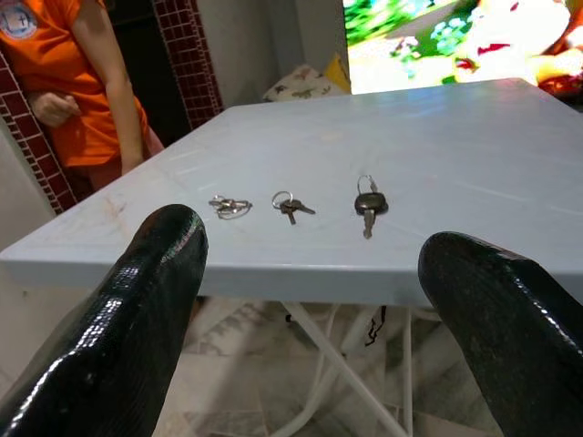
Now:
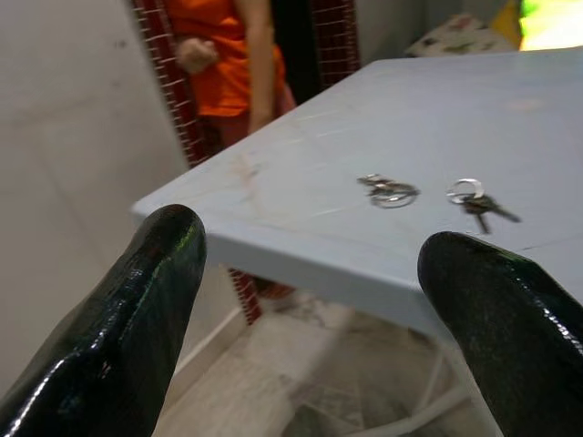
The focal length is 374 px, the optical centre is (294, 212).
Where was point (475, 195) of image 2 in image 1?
[289, 200]
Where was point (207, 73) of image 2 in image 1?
[68, 125]
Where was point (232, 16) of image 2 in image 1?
[88, 72]
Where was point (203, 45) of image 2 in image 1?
[62, 99]
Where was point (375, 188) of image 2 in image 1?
[221, 206]
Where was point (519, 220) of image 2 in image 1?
[315, 212]
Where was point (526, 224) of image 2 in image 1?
[319, 214]
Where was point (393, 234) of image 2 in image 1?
[233, 235]
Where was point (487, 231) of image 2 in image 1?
[294, 223]
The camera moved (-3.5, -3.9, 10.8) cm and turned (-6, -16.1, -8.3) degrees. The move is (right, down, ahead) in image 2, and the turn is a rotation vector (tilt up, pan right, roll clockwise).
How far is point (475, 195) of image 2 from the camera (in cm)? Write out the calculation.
Same point in image 1: (289, 200)
Lens distortion: small
Without the rotation = (289, 200) rotated by (6, 16.1, 8.3) degrees = (402, 166)
Parallax in x = 402 - 475 = -73 px
Pixels from centre = 402 - 294 = 108 px
Depth = (focal length · move right - pixels from centre · move ahead) / parallax = (374 · (-3.5) - 108 · 10.8) / (-73) = (-1309 - 1166.4) / (-73) = -2475.4 / (-73) = 33.9 cm
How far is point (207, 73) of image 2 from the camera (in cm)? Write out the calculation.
Same point in image 1: (68, 125)
Lens distortion: small
Without the rotation = (68, 125) rotated by (6, 16.1, 8.3) degrees = (204, 72)
Parallax in x = 204 - 207 = -3 px, too small to triangulate
Estimated depth ≈ 89.0 cm
